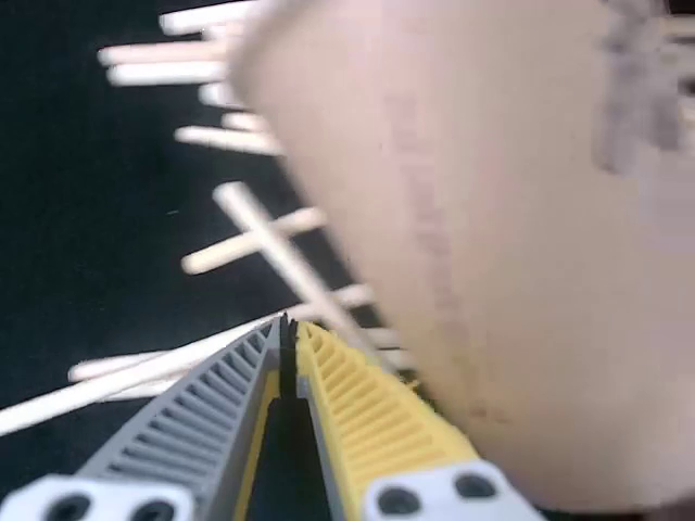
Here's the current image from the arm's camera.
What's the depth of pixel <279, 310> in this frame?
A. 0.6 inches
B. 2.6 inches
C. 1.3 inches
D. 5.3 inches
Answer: D. 5.3 inches
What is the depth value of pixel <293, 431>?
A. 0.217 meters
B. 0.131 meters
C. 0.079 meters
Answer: B. 0.131 meters
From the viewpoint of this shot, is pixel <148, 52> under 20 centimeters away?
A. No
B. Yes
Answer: B. Yes
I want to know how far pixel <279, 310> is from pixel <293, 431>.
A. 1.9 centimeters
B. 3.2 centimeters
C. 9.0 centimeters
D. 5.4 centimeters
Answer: B. 3.2 centimeters
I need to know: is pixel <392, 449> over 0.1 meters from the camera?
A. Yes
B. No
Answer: B. No
